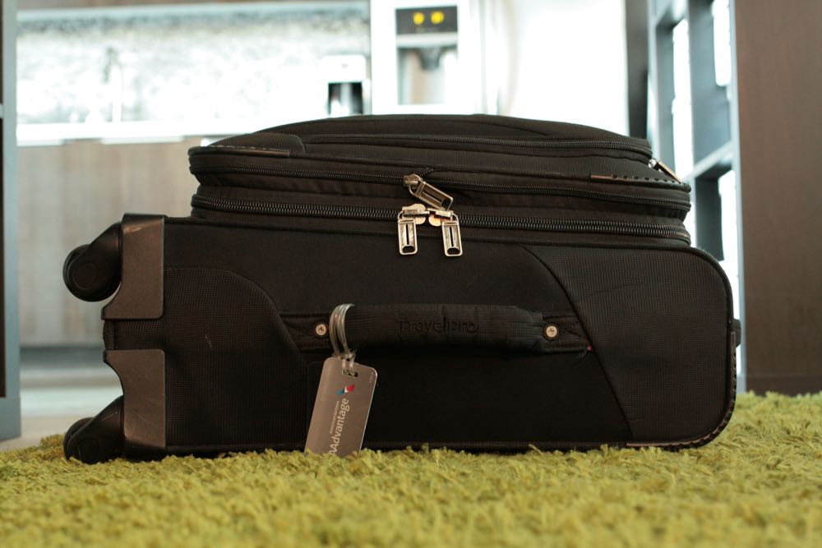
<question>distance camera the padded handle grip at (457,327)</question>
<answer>42.1 inches</answer>
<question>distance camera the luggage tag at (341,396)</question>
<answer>42.5 inches</answer>
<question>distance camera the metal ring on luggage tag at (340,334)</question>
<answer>42.2 inches</answer>
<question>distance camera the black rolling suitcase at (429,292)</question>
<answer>43.4 inches</answer>
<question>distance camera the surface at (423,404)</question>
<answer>43.5 inches</answer>
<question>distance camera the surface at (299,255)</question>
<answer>43.4 inches</answer>
